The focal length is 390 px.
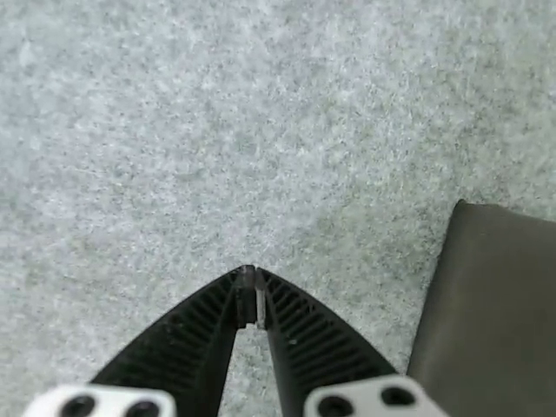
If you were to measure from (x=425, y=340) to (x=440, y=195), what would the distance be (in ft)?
0.19

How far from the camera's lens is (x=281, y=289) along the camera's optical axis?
11.6 centimetres

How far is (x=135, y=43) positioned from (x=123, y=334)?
0.12 meters

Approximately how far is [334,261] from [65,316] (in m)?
0.11

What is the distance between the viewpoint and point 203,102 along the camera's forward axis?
0.516 feet

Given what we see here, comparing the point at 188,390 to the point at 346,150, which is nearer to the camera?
the point at 188,390

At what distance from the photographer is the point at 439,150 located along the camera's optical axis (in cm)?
16.2

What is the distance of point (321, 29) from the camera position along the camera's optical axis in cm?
15.8

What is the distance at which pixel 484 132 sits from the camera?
0.533ft

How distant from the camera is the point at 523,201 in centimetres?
16.4

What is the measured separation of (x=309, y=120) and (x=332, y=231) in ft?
0.15

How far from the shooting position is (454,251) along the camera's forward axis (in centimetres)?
16.3

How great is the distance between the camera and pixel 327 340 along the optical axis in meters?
0.09

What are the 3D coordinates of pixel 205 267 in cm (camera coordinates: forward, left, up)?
(16.0, 2.6, -2.5)

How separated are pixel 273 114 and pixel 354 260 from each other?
0.07m

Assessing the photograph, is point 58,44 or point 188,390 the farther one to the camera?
point 58,44

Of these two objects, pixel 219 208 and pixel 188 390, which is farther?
pixel 219 208

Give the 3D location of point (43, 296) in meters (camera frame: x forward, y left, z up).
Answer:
(0.159, 0.090, -0.037)

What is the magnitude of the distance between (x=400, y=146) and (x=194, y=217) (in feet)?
0.29

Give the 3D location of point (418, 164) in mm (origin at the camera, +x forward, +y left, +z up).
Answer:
(162, -61, 16)

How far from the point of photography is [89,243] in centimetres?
15.8
